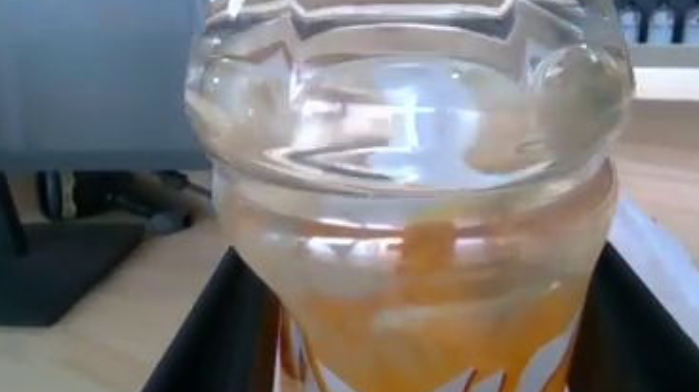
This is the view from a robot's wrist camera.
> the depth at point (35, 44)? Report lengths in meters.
About 0.503 m
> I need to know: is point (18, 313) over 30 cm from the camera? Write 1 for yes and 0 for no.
1
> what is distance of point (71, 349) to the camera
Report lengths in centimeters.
About 44.9 cm
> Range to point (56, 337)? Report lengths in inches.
About 18.4 in
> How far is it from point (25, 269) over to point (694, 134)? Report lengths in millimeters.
About 562 mm
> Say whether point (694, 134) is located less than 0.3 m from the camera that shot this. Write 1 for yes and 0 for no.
0
